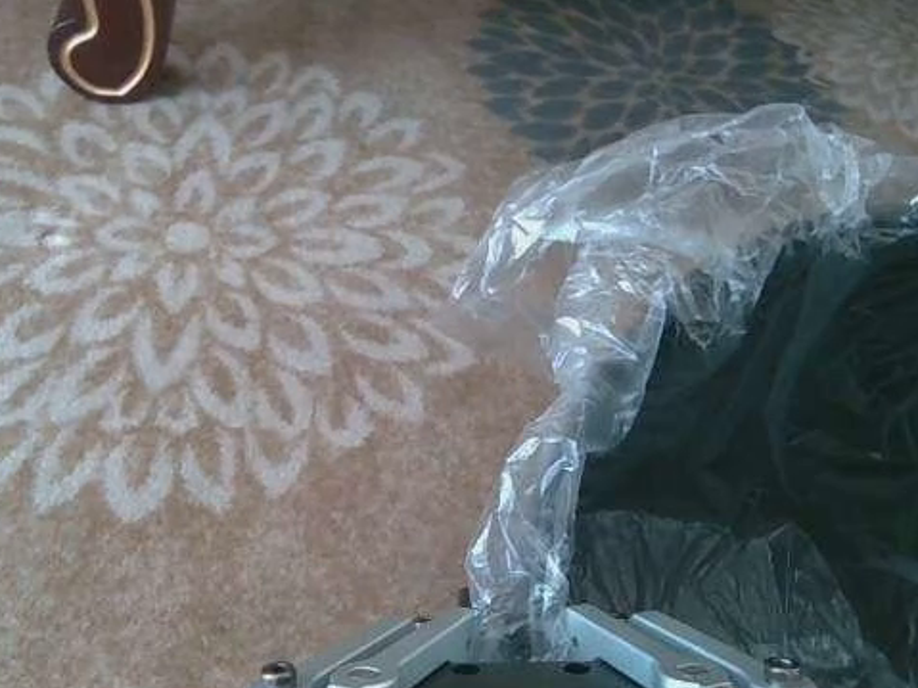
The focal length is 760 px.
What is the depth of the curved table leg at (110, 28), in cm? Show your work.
Actual span ≈ 8.8 cm
Edge pixels: (52, 28), (171, 28)
Apparent span = 171 - 52 = 119 px
Distance = focal length · actual span / apparent span = 760 · 8.8 / 119 = 56.2 cm
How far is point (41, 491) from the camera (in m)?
0.441
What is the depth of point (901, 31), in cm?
83.8
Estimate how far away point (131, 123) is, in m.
0.595
